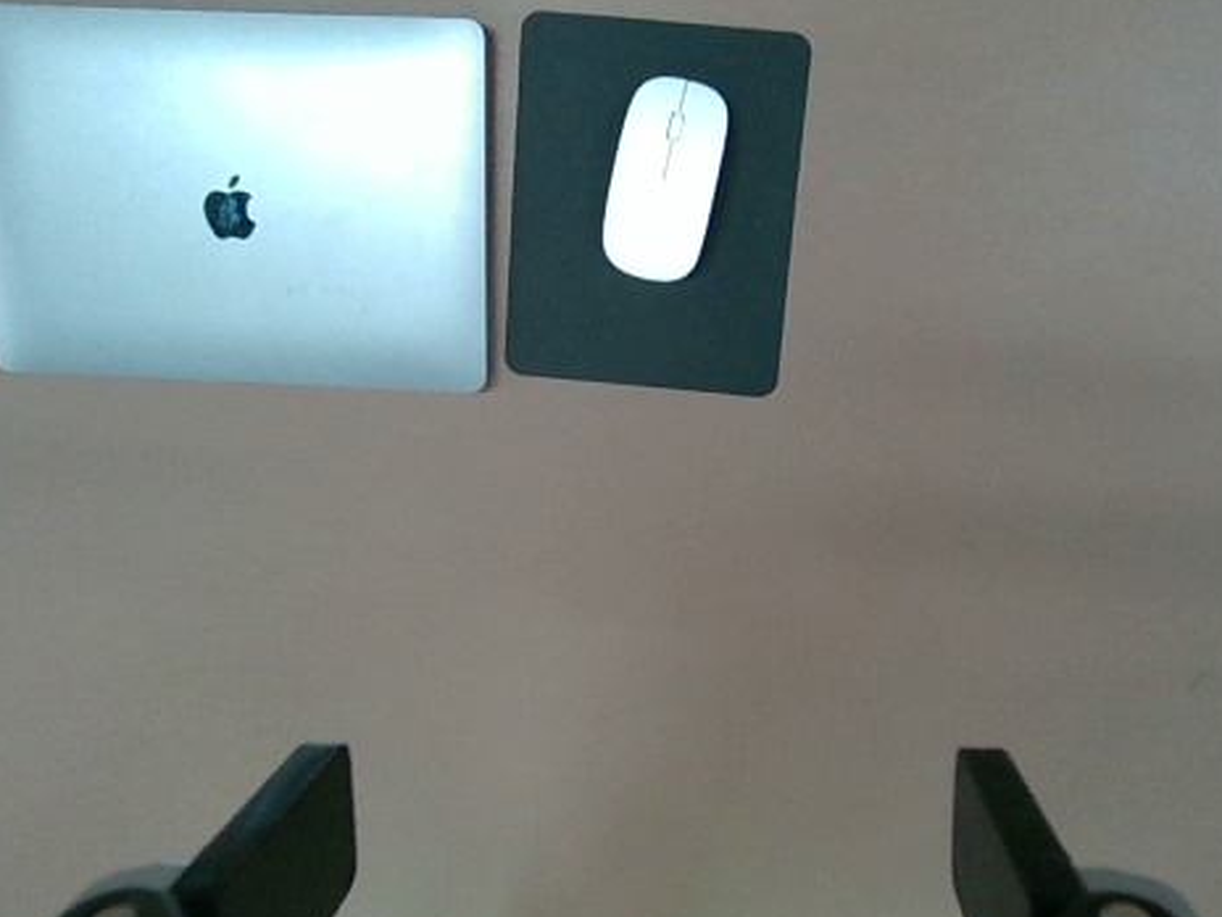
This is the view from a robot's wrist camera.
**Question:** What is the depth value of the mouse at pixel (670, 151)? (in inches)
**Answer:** Approximately 22.3 in

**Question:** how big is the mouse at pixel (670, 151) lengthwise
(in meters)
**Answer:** Approximately 0.112 m

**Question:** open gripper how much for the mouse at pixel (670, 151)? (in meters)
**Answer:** Approximately 0.059 m

